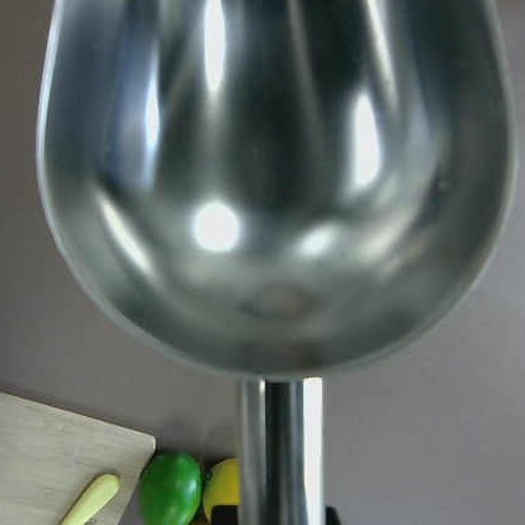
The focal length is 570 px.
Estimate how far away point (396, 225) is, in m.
0.118
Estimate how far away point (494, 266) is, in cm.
49.7
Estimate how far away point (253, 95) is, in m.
0.118
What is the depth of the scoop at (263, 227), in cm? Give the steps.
Physical span ≈ 9.9 cm
Opposite edges: (51, 227), (499, 227)
Apparent span = 499 - 51 = 448 px
Distance from the camera = focal length * physical span / apparent span = 570 * 9.9 / 448 = 12.6 cm
